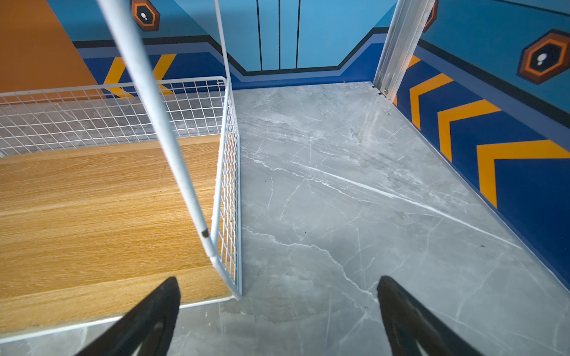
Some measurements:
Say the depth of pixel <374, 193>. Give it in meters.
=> Approximately 0.224 m.
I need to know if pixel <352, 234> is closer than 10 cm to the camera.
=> no
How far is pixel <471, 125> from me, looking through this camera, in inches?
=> Estimated at 11.2 in.
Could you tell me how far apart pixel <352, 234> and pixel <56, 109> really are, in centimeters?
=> My estimate is 50.5 cm.
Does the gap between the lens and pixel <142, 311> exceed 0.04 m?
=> yes
